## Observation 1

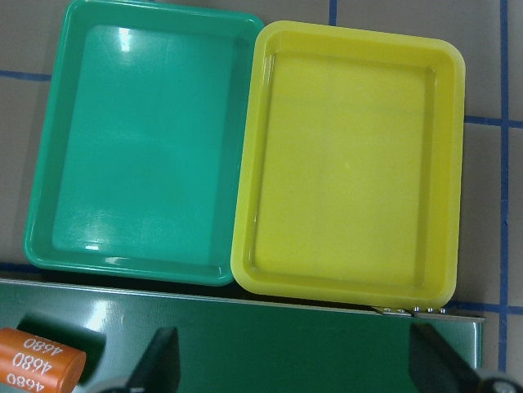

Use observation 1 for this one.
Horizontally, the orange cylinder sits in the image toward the left.
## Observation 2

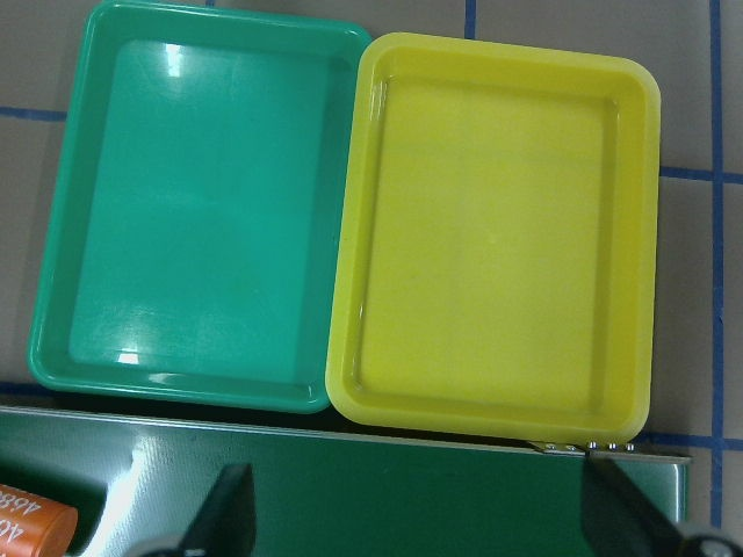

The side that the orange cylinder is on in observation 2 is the left.
